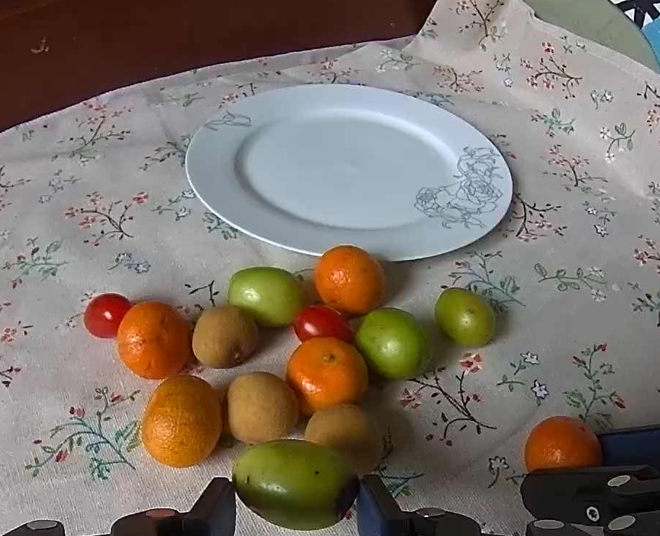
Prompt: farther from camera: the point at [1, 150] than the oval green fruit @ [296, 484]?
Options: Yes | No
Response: Yes

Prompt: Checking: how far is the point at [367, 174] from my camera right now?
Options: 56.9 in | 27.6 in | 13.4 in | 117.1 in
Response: 13.4 in

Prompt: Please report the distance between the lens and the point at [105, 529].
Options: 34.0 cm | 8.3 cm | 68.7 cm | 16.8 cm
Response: 16.8 cm

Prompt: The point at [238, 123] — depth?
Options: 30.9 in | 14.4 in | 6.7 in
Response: 14.4 in

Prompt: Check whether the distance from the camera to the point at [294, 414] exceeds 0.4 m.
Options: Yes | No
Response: No

